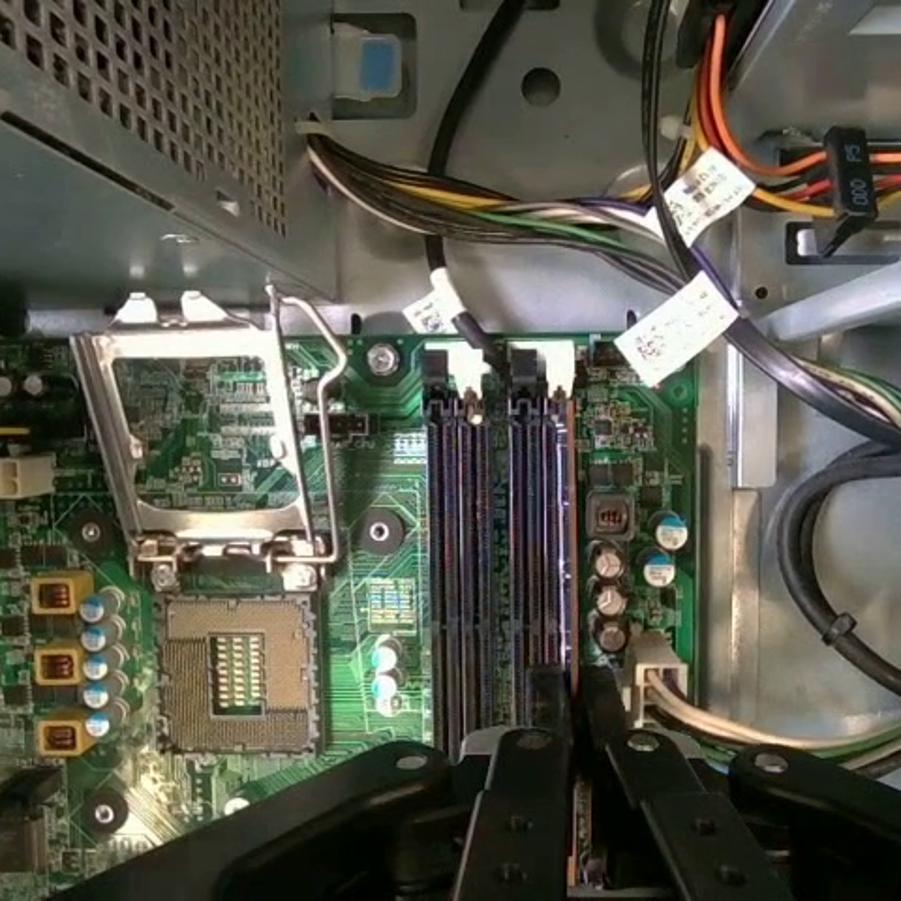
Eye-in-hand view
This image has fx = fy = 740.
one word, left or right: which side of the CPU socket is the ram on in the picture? right
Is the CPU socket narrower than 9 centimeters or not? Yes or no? yes
